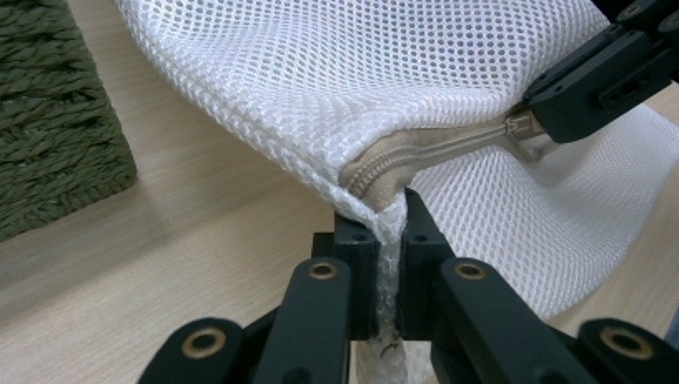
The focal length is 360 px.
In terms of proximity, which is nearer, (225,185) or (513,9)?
(513,9)

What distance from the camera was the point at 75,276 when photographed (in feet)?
0.478

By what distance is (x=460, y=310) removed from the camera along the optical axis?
0.061 m

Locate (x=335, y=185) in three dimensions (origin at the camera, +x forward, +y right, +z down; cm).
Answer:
(9.1, -0.1, -0.2)

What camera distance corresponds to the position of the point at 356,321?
80 millimetres

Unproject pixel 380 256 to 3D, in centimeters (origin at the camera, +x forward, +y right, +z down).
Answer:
(8.6, 1.0, 1.6)

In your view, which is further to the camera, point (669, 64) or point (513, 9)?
point (513, 9)

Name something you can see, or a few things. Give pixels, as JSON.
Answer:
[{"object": "beige zipper", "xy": [428, 148]}]

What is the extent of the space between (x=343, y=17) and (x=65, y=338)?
0.172m

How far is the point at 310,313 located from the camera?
6.0 cm

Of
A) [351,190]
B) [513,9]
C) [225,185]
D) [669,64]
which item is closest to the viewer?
[351,190]

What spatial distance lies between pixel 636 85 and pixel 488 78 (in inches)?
1.98

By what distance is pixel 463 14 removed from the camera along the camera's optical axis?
156 mm

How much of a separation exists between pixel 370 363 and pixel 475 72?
12.3 centimetres

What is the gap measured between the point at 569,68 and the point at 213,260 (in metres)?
0.162

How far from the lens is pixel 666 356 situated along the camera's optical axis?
51 mm

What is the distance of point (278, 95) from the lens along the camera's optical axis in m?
0.115

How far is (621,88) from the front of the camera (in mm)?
124
